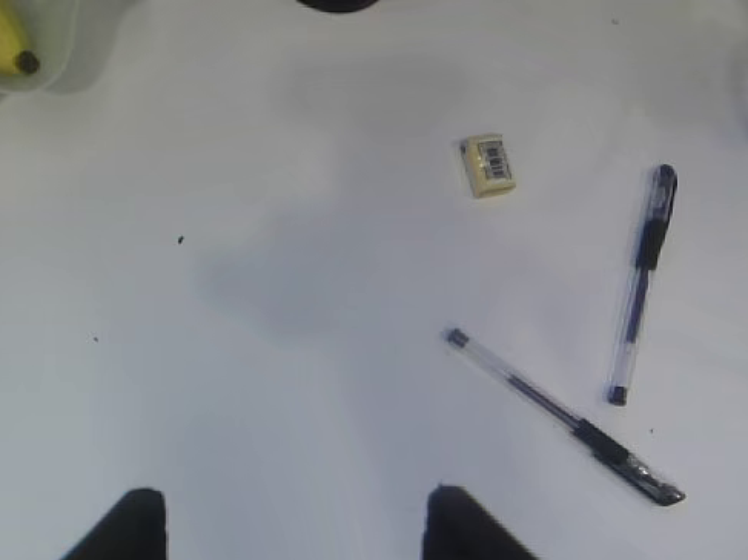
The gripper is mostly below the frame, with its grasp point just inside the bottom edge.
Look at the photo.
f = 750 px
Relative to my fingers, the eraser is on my right.
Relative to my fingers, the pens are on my right.
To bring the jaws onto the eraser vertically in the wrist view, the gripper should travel 14 millimeters up.
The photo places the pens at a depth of 404 millimeters.
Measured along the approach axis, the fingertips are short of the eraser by 325 millimeters.
